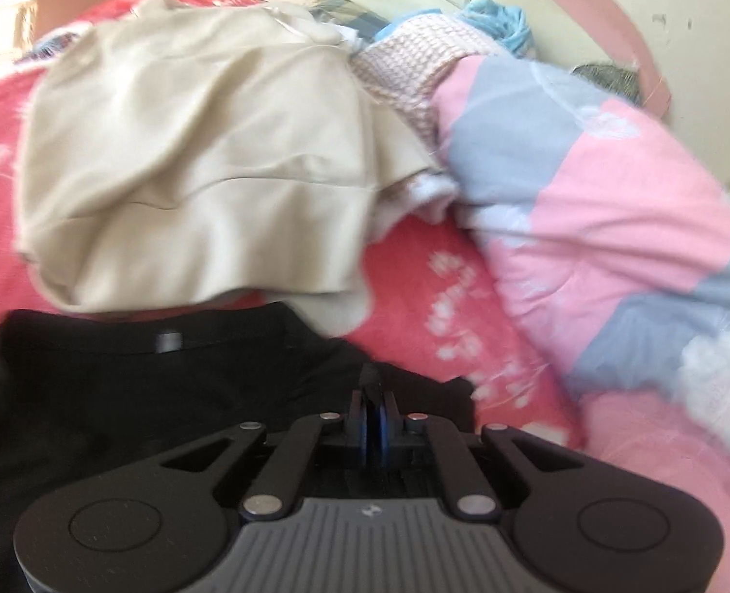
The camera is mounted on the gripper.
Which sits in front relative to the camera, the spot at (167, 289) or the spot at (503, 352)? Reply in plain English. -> The spot at (167, 289).
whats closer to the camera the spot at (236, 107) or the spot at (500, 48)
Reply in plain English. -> The spot at (236, 107) is closest.
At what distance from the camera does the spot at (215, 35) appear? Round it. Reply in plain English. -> Roughly 32cm.
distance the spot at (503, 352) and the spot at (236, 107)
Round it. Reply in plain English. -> 34cm or so.
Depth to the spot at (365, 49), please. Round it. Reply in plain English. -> I'd estimate 41cm.
